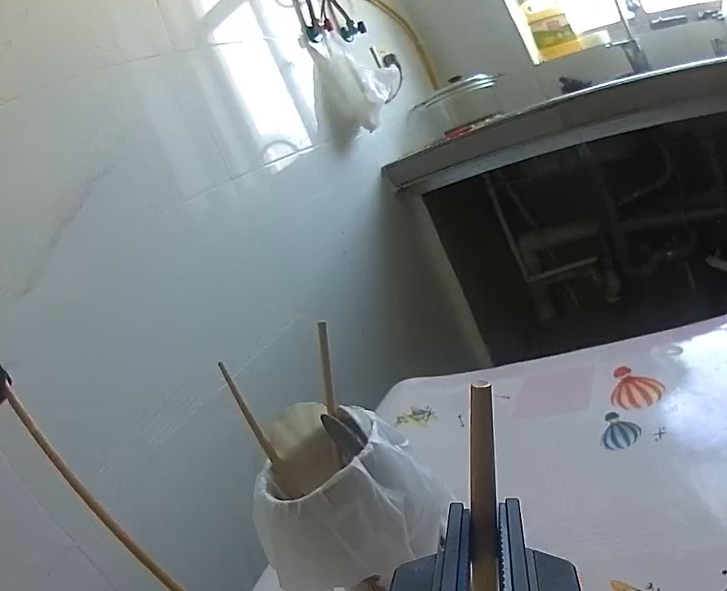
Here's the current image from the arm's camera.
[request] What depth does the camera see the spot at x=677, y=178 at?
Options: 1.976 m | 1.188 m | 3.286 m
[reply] 1.188 m
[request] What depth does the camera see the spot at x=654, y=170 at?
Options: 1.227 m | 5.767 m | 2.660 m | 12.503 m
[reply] 1.227 m
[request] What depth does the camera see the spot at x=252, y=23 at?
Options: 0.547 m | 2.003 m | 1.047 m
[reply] 1.047 m
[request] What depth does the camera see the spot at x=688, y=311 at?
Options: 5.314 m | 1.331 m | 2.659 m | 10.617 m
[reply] 1.331 m
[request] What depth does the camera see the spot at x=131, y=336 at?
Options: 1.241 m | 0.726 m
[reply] 0.726 m
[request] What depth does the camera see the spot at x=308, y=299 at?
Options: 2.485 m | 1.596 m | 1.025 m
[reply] 1.025 m
